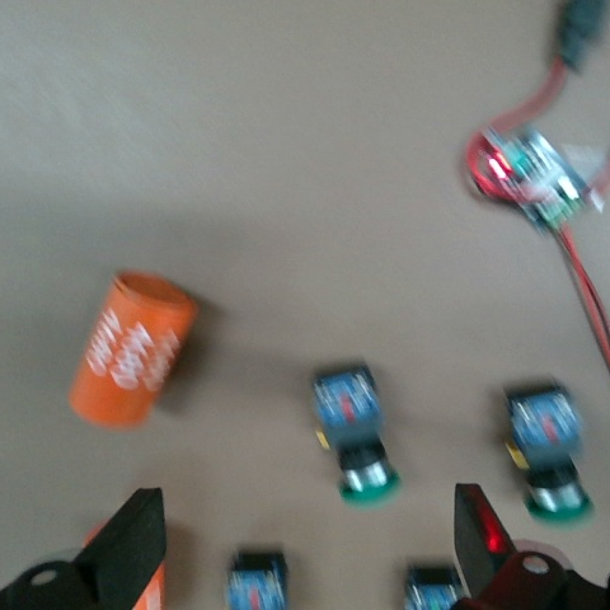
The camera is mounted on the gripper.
Tool tip up/down in camera frame to the orange cylinder seen at (145, 318): up
lateral correction for the orange cylinder seen at (145, 318): left
the orange cylinder seen at (145, 318) along-axis distance ahead of gripper: 101 mm
